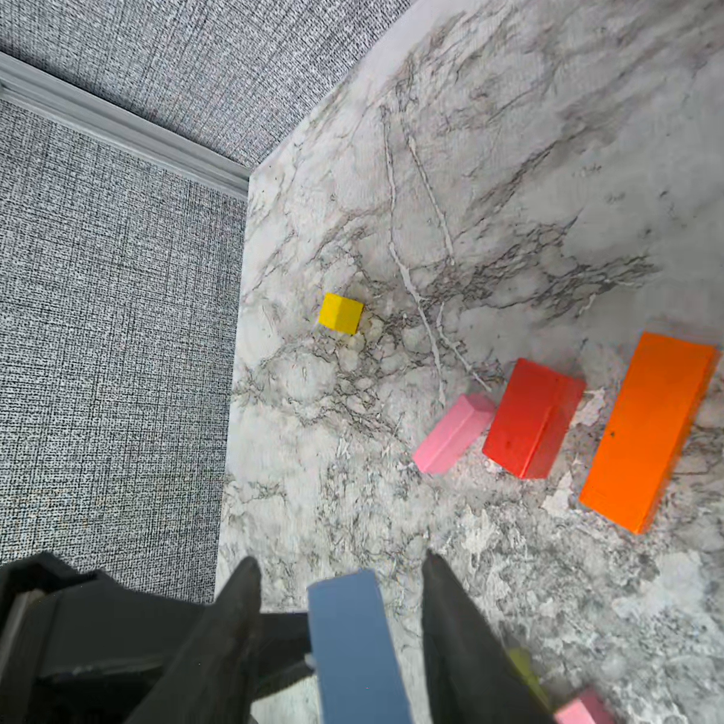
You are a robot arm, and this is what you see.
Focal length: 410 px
Assuming identical actual sizes, which would cover fewer pixels: the small yellow cube at (x=339, y=313) or the blue brick at (x=350, y=645)?
Answer: the small yellow cube
A scanner reads this picture one horizontal line at a time, beginning with the bottom line. Which of the small yellow cube at (x=339, y=313) or the blue brick at (x=350, y=645) does it reach first?
Answer: the blue brick
In top-left-origin pixel coordinates, is the y of the blue brick at (x=350, y=645) minus the y of the small yellow cube at (x=339, y=313) positive or negative?
Answer: positive
A list sorted from nearest to farthest from the camera puts the small yellow cube at (x=339, y=313) before the blue brick at (x=350, y=645). Is that order wrong or correct?
Answer: wrong
